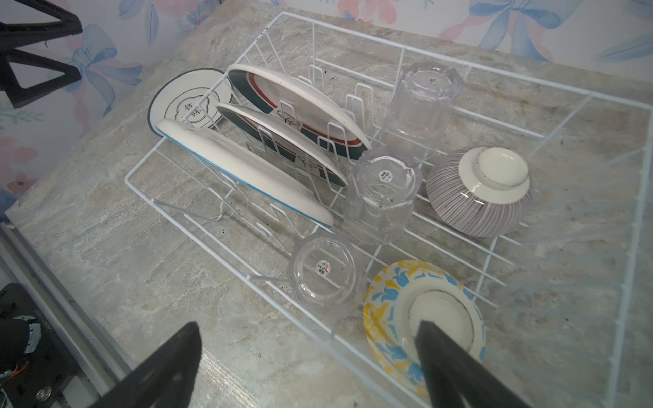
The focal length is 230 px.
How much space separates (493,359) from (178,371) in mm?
315

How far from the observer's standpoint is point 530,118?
357mm

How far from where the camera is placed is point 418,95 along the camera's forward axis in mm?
259

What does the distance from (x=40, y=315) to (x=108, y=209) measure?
0.166 metres

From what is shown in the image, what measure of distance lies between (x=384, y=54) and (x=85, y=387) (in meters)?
0.692

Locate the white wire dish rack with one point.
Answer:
(530, 87)

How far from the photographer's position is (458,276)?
0.282m

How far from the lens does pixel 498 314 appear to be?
26.2 cm

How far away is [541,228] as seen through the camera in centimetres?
29.1

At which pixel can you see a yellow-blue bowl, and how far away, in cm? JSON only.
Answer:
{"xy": [395, 310], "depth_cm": 21.4}

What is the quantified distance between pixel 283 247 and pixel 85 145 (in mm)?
490

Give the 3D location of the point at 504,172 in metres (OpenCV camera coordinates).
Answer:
(0.205, -0.031, 0.239)

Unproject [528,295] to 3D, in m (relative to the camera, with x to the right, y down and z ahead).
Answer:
(0.256, 0.099, 0.265)

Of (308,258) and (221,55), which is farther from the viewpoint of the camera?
(221,55)

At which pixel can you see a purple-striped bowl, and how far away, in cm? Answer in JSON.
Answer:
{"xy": [477, 192], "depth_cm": 24.4}

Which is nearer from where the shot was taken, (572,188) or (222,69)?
(572,188)

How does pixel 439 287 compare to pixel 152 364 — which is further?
pixel 439 287

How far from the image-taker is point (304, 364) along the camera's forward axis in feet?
0.884

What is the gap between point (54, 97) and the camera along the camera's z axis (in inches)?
18.40

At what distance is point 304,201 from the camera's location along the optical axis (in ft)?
0.620
